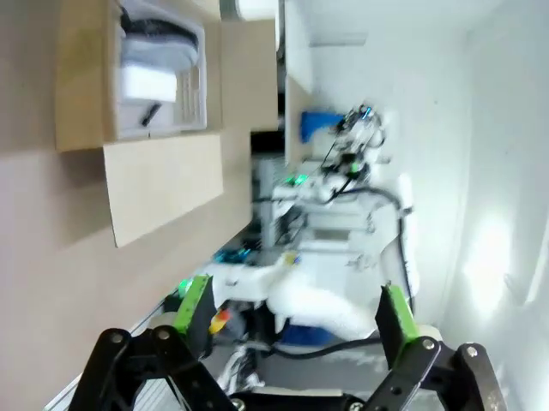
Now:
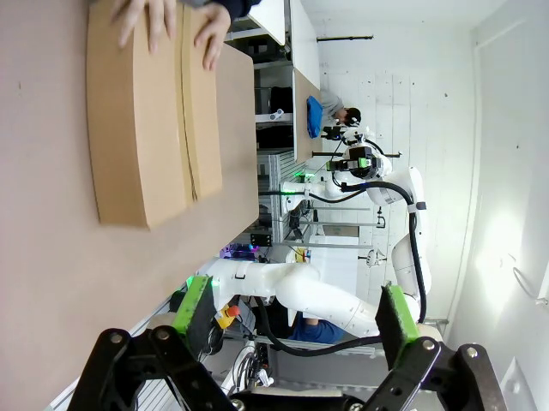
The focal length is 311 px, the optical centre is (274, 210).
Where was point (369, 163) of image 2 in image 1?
[359, 169]
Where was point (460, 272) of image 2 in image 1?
[448, 278]
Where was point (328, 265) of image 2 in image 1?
[318, 270]
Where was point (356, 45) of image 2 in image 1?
[348, 51]
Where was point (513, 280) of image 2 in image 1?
[502, 285]
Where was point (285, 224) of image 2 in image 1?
[276, 229]
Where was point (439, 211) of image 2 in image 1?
[427, 218]
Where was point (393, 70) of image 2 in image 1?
[384, 77]
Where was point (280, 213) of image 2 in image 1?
[271, 218]
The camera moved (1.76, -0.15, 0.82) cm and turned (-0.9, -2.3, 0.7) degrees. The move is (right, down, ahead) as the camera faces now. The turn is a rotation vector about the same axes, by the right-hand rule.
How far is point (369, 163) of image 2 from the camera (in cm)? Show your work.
Match in image 1: (359, 169)
Lens distortion: small
With the camera's turn undone = (359, 169) rotated by (0.9, 2.3, -0.7) degrees = (372, 162)
Disparity in x = 372 − 369 = 3 px, too small to triangulate
Depth by eye ≈ 82.1 cm
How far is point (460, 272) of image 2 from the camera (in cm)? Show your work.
Match in image 1: (448, 278)
Lens distortion: too large to triangulate
Depth by eye ≈ 305.6 cm
